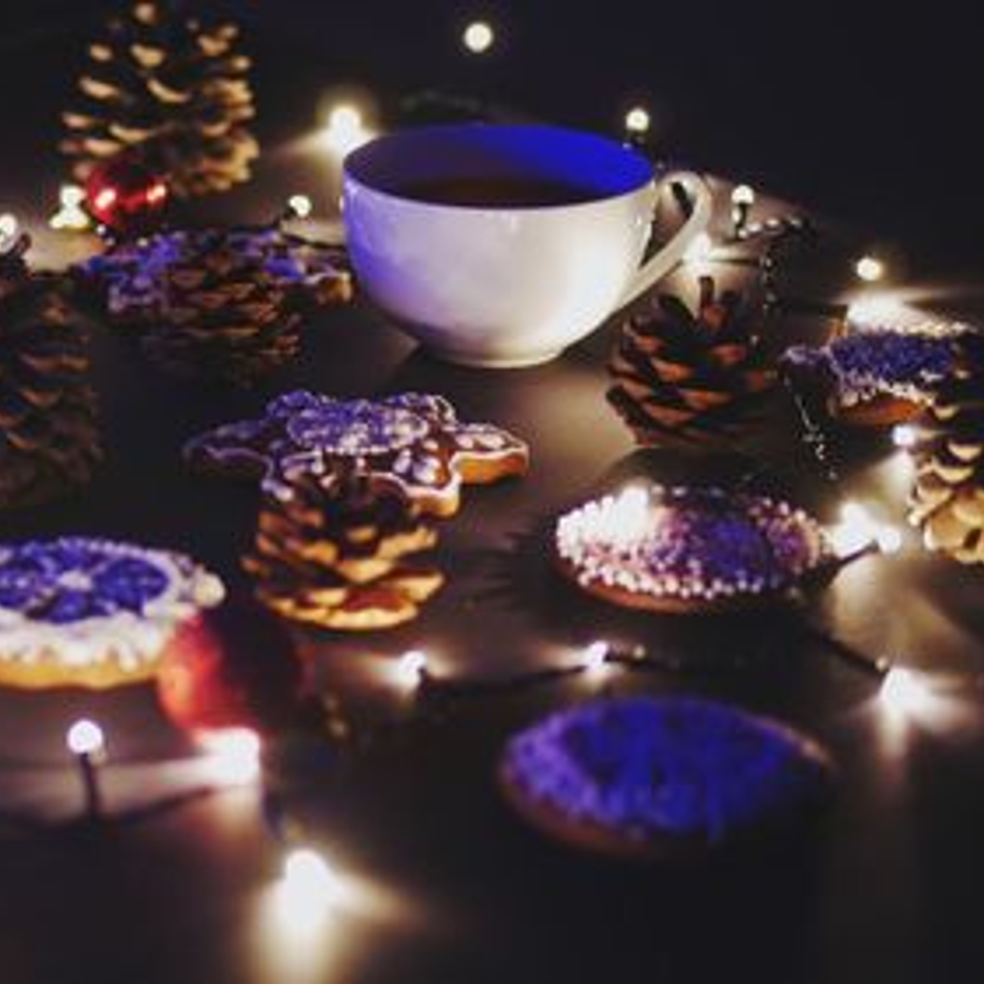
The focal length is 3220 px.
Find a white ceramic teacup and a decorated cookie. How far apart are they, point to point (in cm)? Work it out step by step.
White ceramic teacup: pixel (506, 239), depth: about 93.8 cm
Decorated cookie: pixel (660, 775), depth: about 74.5 cm
Offset in the image plane: about 14.0 cm
Depth offset = 93.8 - 74.5 = 19.3 cm
Straight-line distance = sqrt(offset in the image plane^2 + depth offset^2) = sqrt(14.0^2 + 19.3^2) = 23.8 cm
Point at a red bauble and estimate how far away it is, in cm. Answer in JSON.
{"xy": [232, 674], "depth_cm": 78.3}
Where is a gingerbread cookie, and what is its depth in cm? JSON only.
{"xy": [365, 446], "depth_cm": 91.2}
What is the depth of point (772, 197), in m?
1.151
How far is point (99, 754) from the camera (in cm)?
78.1
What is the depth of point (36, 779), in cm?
77.4
